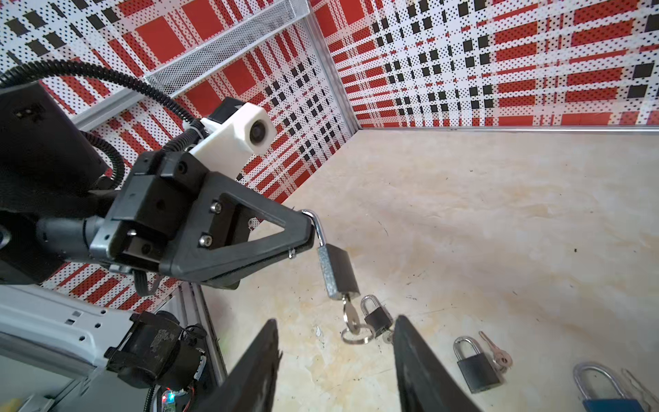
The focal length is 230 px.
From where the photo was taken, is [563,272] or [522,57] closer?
[563,272]

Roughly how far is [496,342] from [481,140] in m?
0.412

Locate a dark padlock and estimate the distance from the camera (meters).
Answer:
[339,271], 0.132 meters

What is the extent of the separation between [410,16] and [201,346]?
820mm

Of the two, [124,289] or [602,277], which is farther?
[124,289]

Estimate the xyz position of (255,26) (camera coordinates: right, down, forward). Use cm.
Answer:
(-20.9, -43.8, 61.6)

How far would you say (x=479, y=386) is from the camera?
0.797ft

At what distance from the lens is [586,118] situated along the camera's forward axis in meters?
0.453

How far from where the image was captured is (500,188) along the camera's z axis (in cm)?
41.6

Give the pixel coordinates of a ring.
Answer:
(357, 337)

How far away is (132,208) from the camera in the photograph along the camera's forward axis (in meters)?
0.124

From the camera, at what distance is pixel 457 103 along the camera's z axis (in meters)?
0.612

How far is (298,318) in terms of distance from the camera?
0.418 m

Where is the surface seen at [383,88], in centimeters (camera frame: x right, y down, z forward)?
(15.9, -33.7, 73.5)

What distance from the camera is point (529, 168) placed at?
0.418m

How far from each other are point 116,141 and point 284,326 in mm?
549

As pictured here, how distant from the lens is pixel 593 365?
22.5 cm

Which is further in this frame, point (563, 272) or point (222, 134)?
point (563, 272)

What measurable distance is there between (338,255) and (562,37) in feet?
1.865
